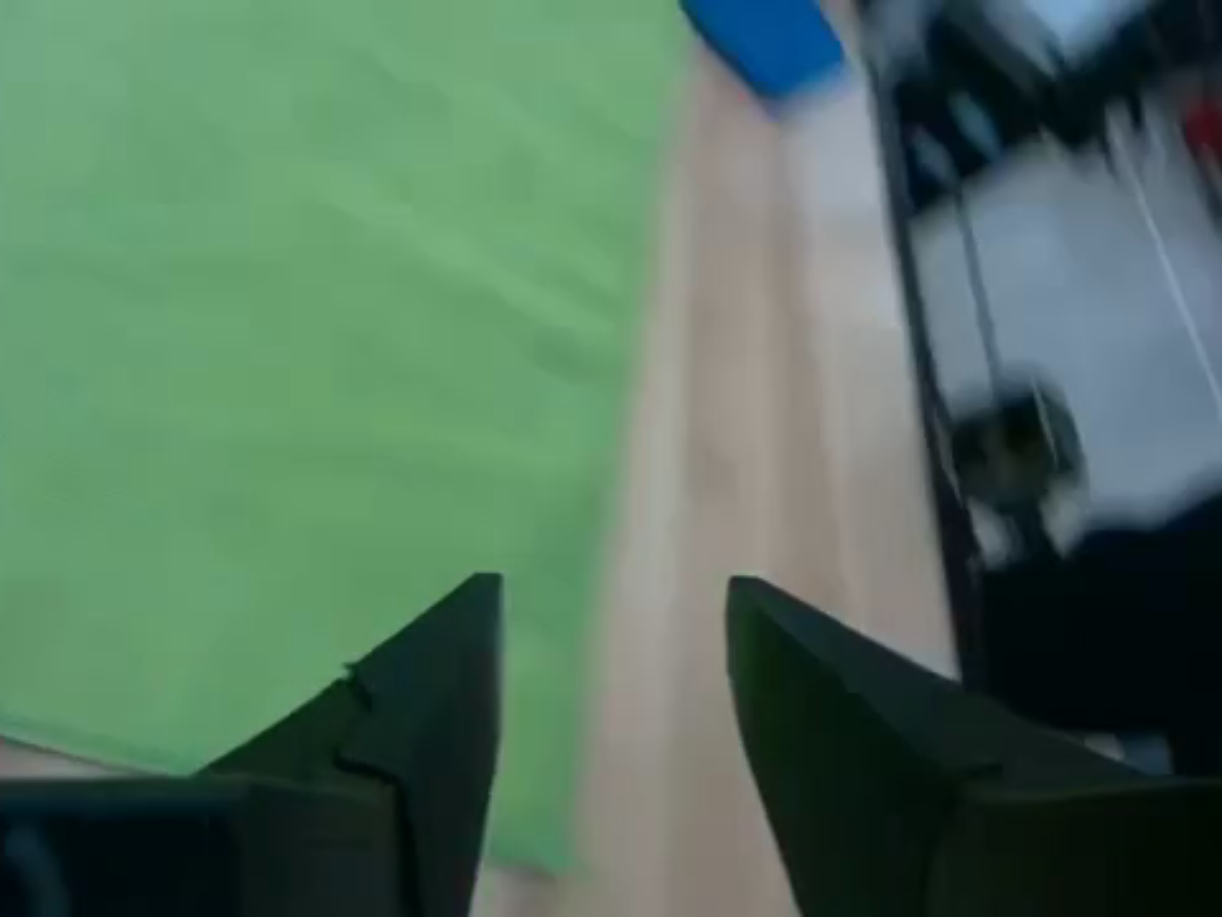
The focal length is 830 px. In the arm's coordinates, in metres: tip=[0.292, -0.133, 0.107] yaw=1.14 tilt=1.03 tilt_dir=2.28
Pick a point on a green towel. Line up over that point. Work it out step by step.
Green towel: at (182, 263)
Where the gripper would land: (323, 752)
Error right in the picture ≈ -0.056 m
Error up in the picture ≈ 0.113 m
Picture right, in the arm's axes = (cos(yaw), sin(yaw)) = (cos(1.14), sin(1.14)) = (0.418, 0.909)
Picture up, in the arm's axes = (-sin(yaw), cos(yaw)) = (-0.909, 0.418)
Move = error right × picture right + error up × picture up = -0.056 × (0.418, 0.909) + 0.113 × (-0.909, 0.418) = (-0.126, -0.004) m
New position = tip + move = (0.292, -0.133) + (-0.126, -0.004) = (0.166, -0.137) m
Length of the move = √((-0.126)² + (-0.004)²) = 0.126 m
Lined up to begin with (within 0.02 m)? 0.126 ≥ 0.02, so no
